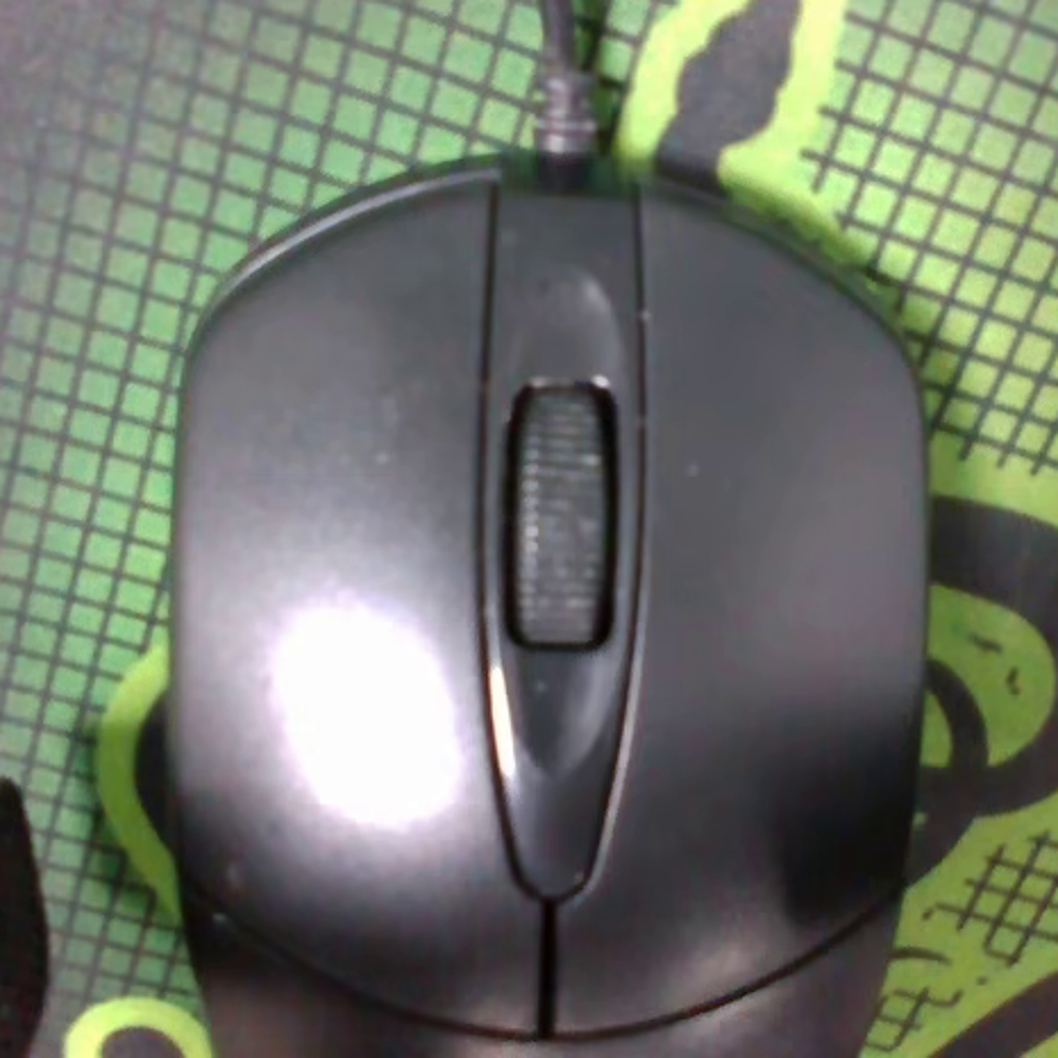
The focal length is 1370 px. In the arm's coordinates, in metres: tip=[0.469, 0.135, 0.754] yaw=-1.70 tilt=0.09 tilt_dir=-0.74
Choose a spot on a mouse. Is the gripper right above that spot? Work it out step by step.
Mouse: pixel (550, 564)
Where the gripper would land: (588, 856)
Error right in the image ≈ -0.004 m
Error up in the image ≈ 0.034 m
Image right, in the arm's axes = (cos(yaw), sin(yaw)) = (cos(-1.70), sin(-1.70)) = (-0.129, -0.992)
Image up, in the arm's axes = (-sin(yaw), cos(yaw)) = (0.992, -0.129)
Move = error right × image right + error up × image up = -0.004 × (-0.129, -0.992) + 0.034 × (0.992, -0.129) = (0.034, 0.000) m
New position = tip + move = (0.469, 0.135) + (0.034, 0.000) = (0.503, 0.135) m
Length of the move = √(0.034² + 0.000²) = 0.034 m
Lined up (within 0.02 m)? 0.034 ≥ 0.02, so no
